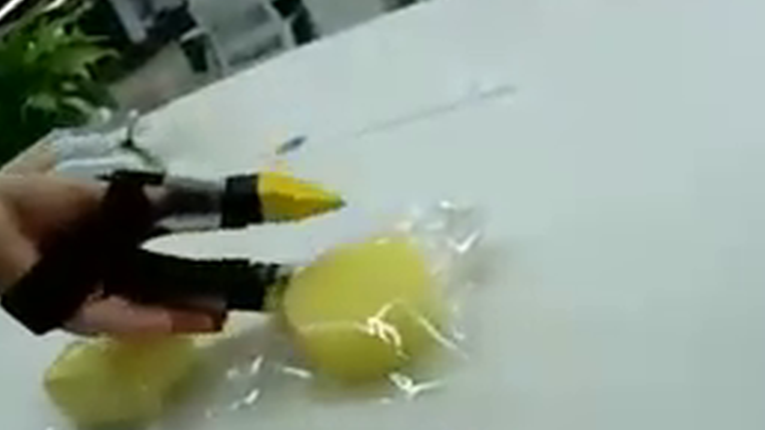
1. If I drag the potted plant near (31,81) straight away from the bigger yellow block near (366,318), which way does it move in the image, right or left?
left
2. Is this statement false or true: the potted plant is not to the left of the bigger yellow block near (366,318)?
false
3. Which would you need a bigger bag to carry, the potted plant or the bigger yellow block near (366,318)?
the potted plant
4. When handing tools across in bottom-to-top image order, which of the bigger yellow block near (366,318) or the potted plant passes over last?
the potted plant
